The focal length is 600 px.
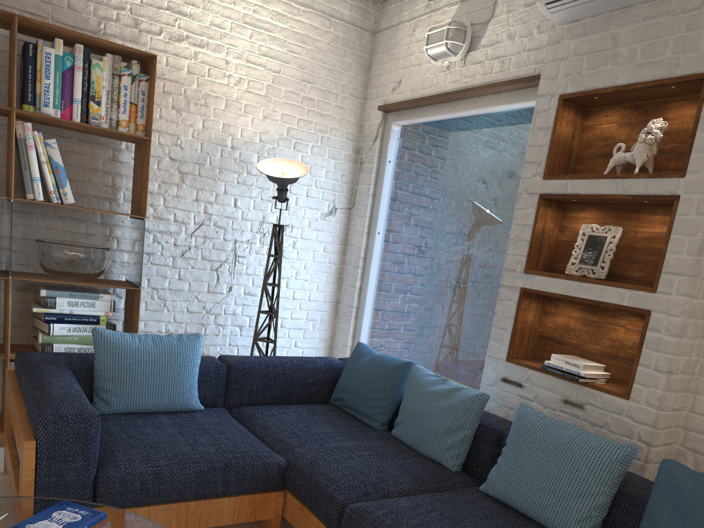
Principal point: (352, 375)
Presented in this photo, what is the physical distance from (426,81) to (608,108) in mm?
1429

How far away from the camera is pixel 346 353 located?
4563mm

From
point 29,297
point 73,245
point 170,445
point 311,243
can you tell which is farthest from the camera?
point 311,243

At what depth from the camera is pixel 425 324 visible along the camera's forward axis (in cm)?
394

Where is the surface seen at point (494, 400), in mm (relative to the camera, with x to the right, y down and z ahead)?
(729, 126, 3062)

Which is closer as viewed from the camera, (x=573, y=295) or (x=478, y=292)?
(x=573, y=295)

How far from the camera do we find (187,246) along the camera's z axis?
13.0 ft

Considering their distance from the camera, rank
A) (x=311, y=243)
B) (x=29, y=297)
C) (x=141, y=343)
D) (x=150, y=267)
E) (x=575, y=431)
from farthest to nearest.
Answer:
1. (x=311, y=243)
2. (x=150, y=267)
3. (x=29, y=297)
4. (x=141, y=343)
5. (x=575, y=431)

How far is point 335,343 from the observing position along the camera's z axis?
4702 mm

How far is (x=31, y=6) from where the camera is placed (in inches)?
126

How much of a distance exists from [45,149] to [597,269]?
2.80 m

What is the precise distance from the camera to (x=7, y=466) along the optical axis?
2.73m

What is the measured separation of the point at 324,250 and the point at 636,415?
2.72 m

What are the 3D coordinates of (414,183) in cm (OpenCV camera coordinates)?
(42, -129, 404)

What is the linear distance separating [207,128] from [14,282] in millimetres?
1512

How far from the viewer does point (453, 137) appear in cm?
373

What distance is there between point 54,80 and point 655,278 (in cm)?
301

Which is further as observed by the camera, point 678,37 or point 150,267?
point 150,267

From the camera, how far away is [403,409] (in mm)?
3029

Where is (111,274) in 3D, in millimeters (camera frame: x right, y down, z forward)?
(-1506, -632, 3746)

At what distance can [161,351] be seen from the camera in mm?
2882

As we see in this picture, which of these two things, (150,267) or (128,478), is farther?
(150,267)

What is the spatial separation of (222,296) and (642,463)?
9.39 feet
